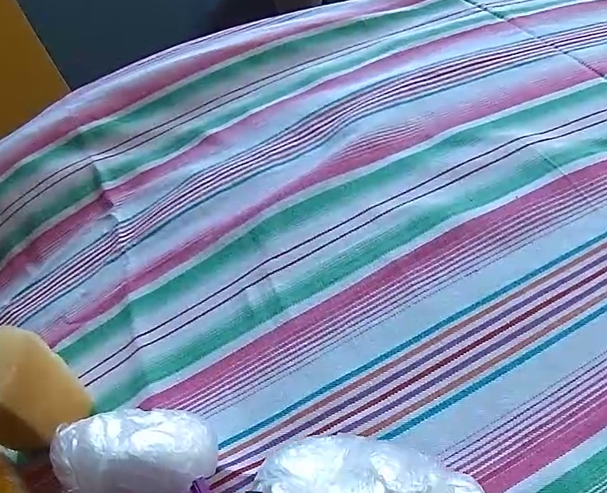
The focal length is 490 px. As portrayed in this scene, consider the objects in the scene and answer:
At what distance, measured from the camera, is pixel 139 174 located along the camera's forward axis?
33.8 cm

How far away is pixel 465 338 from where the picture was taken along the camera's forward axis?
0.18 metres

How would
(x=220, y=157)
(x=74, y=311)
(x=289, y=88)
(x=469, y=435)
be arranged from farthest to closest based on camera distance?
(x=289, y=88)
(x=220, y=157)
(x=74, y=311)
(x=469, y=435)

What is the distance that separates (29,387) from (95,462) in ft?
0.16

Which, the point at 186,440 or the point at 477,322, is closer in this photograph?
the point at 186,440

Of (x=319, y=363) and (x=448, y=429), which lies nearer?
(x=448, y=429)

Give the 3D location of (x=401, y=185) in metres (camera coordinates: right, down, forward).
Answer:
(0.050, -0.032, 0.251)

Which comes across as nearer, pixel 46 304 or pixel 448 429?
pixel 448 429

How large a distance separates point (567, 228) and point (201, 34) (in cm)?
75.9

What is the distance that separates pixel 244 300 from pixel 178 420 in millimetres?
75

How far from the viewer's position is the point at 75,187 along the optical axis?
337 millimetres

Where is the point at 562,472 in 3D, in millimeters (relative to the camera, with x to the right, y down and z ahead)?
(86, 72, 133)

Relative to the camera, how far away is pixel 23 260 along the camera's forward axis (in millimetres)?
328

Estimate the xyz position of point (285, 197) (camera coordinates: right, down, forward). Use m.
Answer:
(-0.010, -0.027, 0.268)

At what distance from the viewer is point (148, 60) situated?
0.39 meters

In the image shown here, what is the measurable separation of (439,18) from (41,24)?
26.23 inches

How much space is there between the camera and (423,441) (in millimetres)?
160

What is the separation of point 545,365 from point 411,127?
0.17 meters

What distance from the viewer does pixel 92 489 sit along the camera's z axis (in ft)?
0.52

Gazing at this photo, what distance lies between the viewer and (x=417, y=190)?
0.806 ft

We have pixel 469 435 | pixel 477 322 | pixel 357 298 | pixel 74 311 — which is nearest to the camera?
pixel 469 435

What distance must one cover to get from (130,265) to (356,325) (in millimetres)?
149

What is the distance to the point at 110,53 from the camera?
2.490 ft
